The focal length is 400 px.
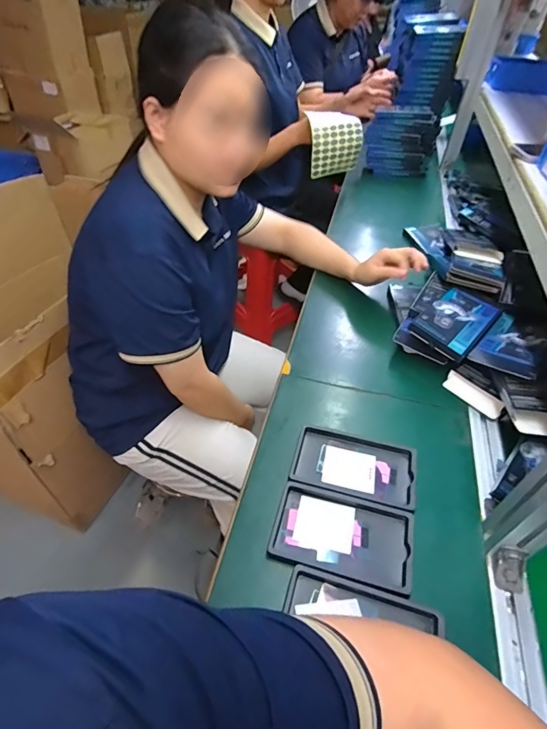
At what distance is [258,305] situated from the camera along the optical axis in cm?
158.9

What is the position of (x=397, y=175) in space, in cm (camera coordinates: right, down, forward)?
(38.3, -58.1, 121.7)

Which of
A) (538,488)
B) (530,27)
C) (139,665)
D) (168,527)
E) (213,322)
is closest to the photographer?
(139,665)

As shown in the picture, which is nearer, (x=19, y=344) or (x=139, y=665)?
(x=139, y=665)

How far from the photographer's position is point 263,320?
1619mm

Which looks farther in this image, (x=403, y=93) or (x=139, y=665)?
(x=403, y=93)

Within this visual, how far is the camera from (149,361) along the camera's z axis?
66.2cm

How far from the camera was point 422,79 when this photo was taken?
1.22 m

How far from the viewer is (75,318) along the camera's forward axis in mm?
741

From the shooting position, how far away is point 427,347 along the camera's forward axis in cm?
63.2

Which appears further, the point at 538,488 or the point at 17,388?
the point at 17,388

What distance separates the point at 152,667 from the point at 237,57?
63.5 cm

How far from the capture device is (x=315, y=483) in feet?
1.69

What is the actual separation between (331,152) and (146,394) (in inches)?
31.54

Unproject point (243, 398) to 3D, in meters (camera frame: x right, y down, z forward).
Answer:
(-0.075, 0.084, 0.989)

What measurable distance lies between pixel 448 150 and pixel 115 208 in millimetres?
1094

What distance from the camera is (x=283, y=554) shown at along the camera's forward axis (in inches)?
17.65

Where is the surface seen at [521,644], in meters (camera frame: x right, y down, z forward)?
(0.254, 0.286, 0.405)

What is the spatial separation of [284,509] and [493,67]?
4.261ft

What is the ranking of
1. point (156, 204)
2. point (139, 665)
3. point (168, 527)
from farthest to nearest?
point (168, 527), point (156, 204), point (139, 665)

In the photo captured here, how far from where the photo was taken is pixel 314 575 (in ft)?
1.42

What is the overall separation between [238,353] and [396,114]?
2.754 feet

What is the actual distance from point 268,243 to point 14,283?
3.149 feet
